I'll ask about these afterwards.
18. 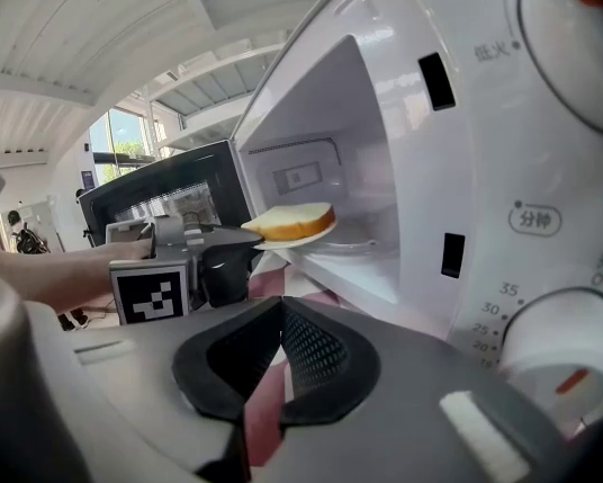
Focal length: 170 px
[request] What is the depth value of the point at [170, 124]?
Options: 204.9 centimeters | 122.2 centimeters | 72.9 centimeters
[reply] 122.2 centimeters
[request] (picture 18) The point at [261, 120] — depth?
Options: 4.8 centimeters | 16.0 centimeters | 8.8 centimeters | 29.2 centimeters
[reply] 16.0 centimeters
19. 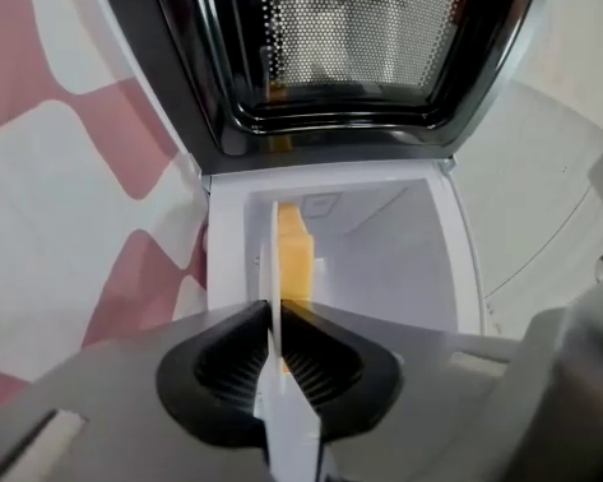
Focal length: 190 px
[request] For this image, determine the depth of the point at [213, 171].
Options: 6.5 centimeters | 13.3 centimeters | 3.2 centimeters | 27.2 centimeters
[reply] 13.3 centimeters
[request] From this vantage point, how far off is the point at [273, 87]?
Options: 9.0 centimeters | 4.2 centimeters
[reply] 9.0 centimeters
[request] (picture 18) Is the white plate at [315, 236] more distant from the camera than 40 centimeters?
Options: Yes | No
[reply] No
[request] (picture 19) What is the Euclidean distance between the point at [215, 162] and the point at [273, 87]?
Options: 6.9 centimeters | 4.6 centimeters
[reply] 6.9 centimeters
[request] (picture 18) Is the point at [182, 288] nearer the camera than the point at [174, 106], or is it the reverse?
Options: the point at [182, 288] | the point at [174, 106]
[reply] the point at [182, 288]
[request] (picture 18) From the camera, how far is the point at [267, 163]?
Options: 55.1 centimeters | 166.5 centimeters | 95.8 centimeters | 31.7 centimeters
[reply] 31.7 centimeters
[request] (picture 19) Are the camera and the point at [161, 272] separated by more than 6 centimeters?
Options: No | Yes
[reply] Yes
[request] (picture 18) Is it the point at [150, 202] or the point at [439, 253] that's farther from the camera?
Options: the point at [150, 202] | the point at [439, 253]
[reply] the point at [150, 202]
